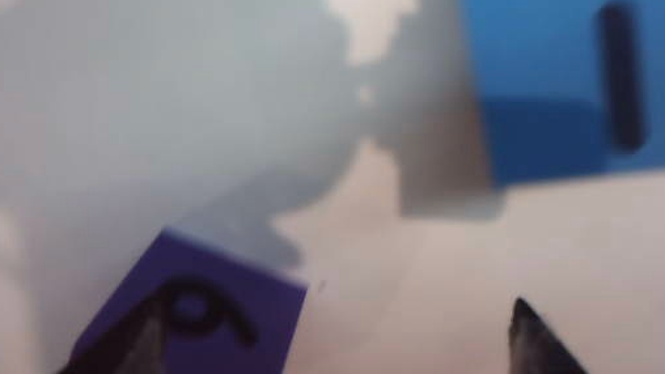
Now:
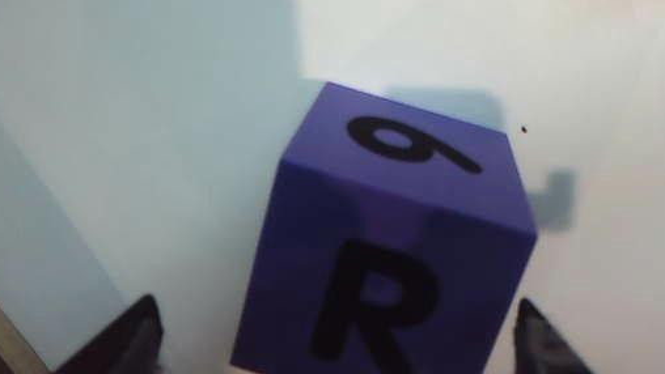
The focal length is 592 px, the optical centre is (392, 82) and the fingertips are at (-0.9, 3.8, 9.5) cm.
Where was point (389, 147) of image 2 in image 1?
[183, 320]
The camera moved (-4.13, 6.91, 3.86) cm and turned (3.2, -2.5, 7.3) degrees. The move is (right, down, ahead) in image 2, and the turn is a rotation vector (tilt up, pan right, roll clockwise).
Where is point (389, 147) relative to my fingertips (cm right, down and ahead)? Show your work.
Match in image 1: (183, 320)
Lens distortion: small
Corrected for the turn = (183, 320) rotated by (-3.2, 2.5, -7.3) degrees = (241, 379)
Parallax in y = 379 - 147 = 232 px
Pixels from centre = 379 - 82 = 297 px
Depth = (focal length * move down - pixels from centre * move ahead) / parallax = (592 * 6.91 - 297 * 3.86) / 232 = (4090.72 - 1146.42) / 232 = 2944.3 / 232 = 12.7 cm
Right of the camera = (x - centre x) * depth / focal length = (389 - 392) * 12.7 / 592 = -0.1 cm
Down from the camera = (y - centre y) * depth / focal length = (147 - 82) * 12.7 / 592 = 1.4 cm
From the fingertips = (right, down, depth) - fingertips = (-0.1, 1.4, 12.7) - (-0.9, 3.8, 9.5) = (0.8, -2.4, 3.2) cm
Between the fingers? no
